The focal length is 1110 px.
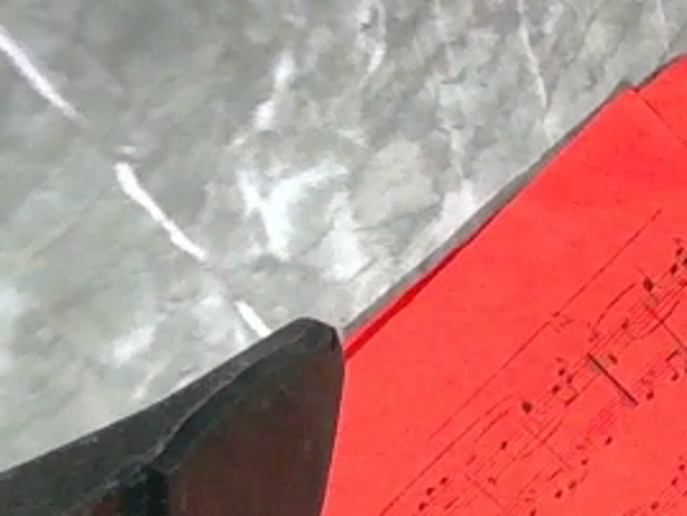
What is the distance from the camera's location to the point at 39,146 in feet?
0.829

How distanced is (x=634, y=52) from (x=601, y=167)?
30 millimetres

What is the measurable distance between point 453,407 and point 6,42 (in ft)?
0.423

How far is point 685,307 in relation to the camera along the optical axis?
0.278 m

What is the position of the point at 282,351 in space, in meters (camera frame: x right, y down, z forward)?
(-0.006, 0.011, 0.134)

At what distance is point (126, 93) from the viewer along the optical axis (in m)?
0.252

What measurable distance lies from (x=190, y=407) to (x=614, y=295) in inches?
7.07

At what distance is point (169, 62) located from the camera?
25.2cm

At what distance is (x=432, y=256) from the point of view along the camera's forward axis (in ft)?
0.882

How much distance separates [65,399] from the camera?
0.267m

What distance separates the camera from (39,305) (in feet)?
0.856

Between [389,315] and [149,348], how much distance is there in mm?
54

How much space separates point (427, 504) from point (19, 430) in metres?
0.095

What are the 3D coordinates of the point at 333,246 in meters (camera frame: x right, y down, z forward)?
(-0.001, -0.003, 0.265)

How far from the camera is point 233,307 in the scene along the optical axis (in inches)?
10.48

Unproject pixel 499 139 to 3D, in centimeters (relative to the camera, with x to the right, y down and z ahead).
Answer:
(3.8, -2.9, 26.4)

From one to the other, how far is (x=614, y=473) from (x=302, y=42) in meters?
0.137

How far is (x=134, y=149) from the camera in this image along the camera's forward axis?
255 millimetres
